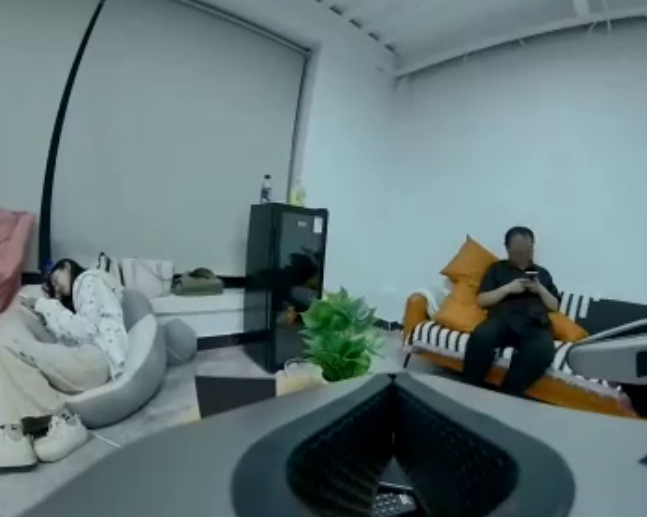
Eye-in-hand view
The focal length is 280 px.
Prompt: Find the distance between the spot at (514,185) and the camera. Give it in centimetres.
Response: 178.7 cm

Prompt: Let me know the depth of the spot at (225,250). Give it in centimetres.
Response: 217.5 cm

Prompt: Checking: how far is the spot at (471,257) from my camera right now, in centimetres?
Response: 182.3 cm

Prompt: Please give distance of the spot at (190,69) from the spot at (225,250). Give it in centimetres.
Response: 138.2 cm

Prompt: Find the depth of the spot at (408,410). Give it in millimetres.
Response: 97 mm

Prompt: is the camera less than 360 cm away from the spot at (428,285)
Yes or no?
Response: yes

